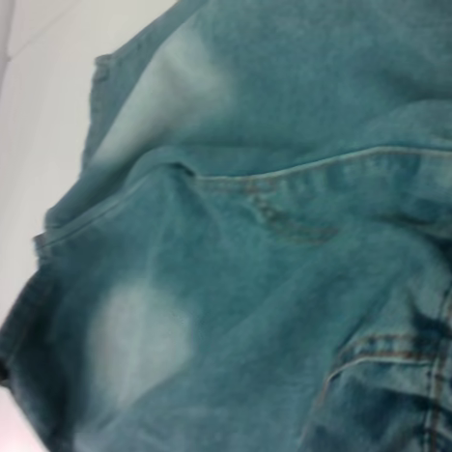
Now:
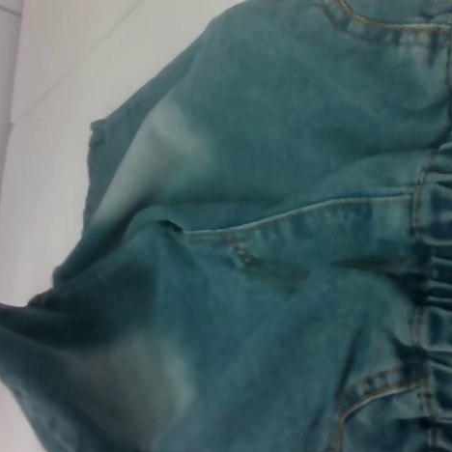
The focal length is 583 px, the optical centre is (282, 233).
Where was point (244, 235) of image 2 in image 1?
[268, 184]
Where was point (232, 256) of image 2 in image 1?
[251, 208]
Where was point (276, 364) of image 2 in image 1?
[293, 327]
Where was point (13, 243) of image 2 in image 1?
[1, 180]
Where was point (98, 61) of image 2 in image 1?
out of view
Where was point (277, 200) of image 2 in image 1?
[307, 148]
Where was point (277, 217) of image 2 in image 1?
[309, 166]
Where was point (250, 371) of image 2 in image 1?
[263, 332]
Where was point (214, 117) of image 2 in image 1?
[241, 51]
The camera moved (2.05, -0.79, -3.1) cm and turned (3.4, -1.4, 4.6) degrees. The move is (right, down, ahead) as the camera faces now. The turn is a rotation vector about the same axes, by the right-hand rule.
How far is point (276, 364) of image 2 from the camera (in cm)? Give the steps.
Same point in image 1: (293, 327)
Lens distortion: small
Corrected for the turn = (293, 327) rotated by (-3.4, 1.4, -4.6) degrees = (316, 361)
Disparity in x = 316 − 276 = 40 px
Pixels from centre = 316 − 282 = 34 px
Depth = (focal length × move right − pixels from centre × move ahead) / disparity = (583 × 2.05 − 34 × (-3.1)) / 40 = (1195.15 − (-105.4)) / 40 = 1300.55 / 40 = 32.5 cm
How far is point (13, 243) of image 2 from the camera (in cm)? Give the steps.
Same point in image 1: (1, 180)
Lens distortion: small
Corrected for the turn = (1, 180) rotated by (-3.4, 1.4, -4.6) degrees = (17, 237)
Disparity in y = 237 − 243 = -6 px, too small to triangulate
Depth ≈ 79.8 cm
